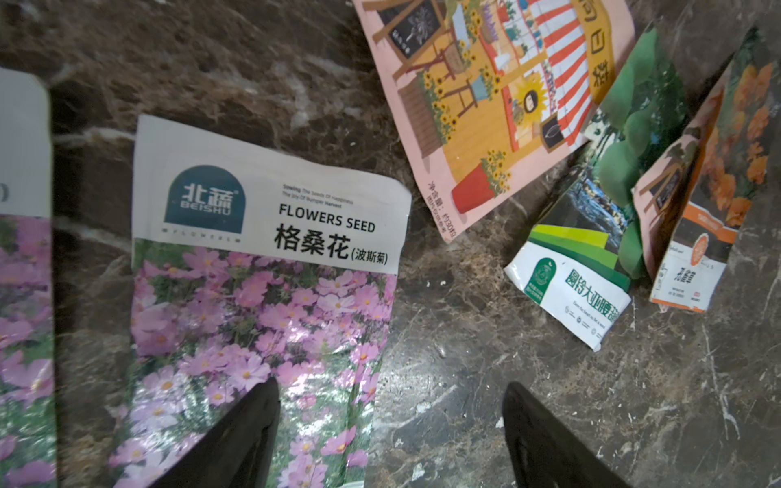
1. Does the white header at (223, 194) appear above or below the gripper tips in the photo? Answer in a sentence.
In the photo, the white header at (223, 194) is above the gripper tips.
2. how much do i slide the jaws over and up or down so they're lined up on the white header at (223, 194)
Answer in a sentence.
Along its own axes, the gripper should go toward the white header at (223, 194) by 0.064 m to the left and 0.056 m up.
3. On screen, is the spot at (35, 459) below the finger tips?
Yes.
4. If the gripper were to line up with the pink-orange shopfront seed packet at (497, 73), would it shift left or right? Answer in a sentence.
To line up with the pink-orange shopfront seed packet at (497, 73), the gripper must shift right.
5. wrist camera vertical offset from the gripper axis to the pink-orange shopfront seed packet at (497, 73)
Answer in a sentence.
In the wrist view, the vertical jog that puts the tool tip in line with the pink-orange shopfront seed packet at (497, 73) is 0.098 m up.
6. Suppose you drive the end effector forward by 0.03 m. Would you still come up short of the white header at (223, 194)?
yes
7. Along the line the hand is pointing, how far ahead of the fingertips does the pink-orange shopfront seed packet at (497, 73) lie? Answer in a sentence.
In the pointing direction, the distance still to close between the jaws and the pink-orange shopfront seed packet at (497, 73) is 0.102 m.
